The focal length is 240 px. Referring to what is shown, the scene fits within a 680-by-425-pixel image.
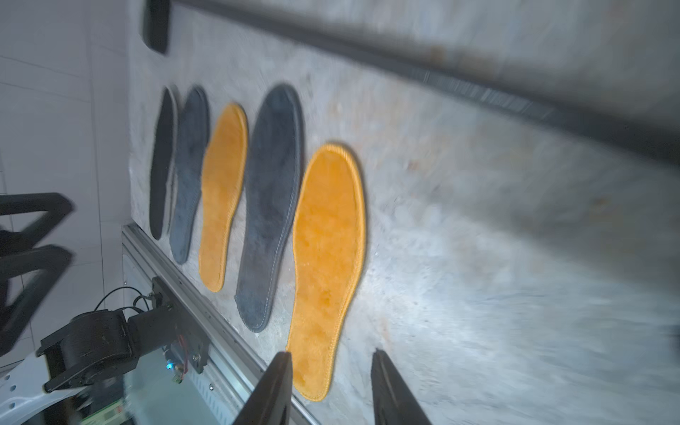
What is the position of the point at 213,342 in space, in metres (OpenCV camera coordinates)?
(-0.180, 0.169, 0.369)

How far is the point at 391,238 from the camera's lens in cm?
18.3

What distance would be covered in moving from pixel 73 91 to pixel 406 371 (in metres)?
0.708

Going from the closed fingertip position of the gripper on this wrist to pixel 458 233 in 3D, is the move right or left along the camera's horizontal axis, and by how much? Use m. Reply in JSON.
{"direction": "right", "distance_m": 0.084}

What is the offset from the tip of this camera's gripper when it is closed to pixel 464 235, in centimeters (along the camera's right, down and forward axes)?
(8.6, -4.4, 5.7)

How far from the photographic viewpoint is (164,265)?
18.59 inches

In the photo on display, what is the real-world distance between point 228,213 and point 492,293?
0.285 m

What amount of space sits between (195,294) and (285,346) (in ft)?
0.743

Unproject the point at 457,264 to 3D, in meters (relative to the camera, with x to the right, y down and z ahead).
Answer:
(0.085, 0.024, 0.157)

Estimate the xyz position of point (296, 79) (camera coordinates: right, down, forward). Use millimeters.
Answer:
(-31, -125, 219)

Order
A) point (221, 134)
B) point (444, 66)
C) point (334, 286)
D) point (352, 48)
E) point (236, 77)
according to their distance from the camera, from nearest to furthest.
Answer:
point (444, 66), point (352, 48), point (334, 286), point (236, 77), point (221, 134)

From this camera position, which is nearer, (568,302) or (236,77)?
(568,302)

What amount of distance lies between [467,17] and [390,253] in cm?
14.5

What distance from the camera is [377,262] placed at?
7.57 inches

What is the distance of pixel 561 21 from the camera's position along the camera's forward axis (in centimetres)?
11.7

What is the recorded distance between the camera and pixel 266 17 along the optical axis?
22.9 cm

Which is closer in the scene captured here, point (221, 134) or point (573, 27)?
point (573, 27)

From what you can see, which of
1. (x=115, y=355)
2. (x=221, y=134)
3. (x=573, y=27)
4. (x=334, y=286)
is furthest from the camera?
(x=115, y=355)

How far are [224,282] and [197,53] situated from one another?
0.289m

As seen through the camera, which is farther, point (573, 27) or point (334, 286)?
point (334, 286)

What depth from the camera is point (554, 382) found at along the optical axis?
0.442ft

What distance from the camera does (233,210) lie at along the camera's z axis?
30.2 centimetres

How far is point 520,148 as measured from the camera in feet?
0.431

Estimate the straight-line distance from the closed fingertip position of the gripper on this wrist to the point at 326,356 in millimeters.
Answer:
154

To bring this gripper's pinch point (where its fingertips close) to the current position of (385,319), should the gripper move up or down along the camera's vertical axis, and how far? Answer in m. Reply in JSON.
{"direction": "down", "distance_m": 0.022}

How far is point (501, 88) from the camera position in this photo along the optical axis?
0.133 m
